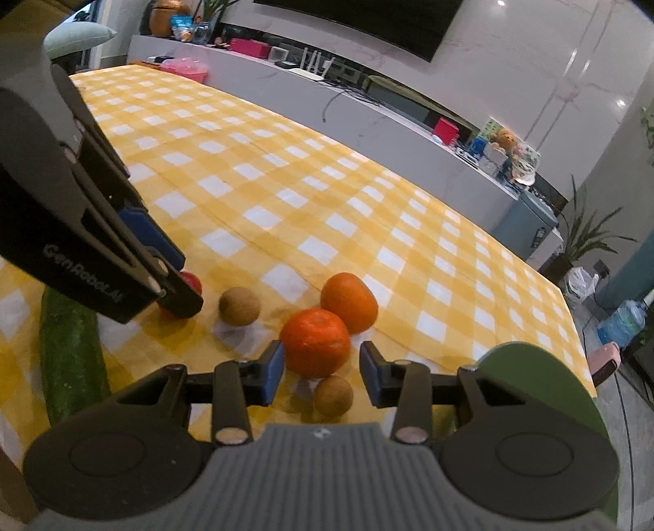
If the two objects were actually the same size, which would look smaller in the image, the small brown round fruit at (239,306) or the cucumber?
The small brown round fruit

Suppose the image is rotated so its right edge becomes the top edge. Would the cucumber be above or below the small brown round fruit at (239,306)?
Below

If the cucumber were pushed a little toward the right edge of the frame, would it get farther from the centre?
No

First claim: the small brown round fruit at (239,306) is not nearer the camera than the cucumber. Second claim: the cucumber is not nearer the camera than the small brown round fruit at (239,306). Which is accurate, the first claim or the second claim?
The first claim

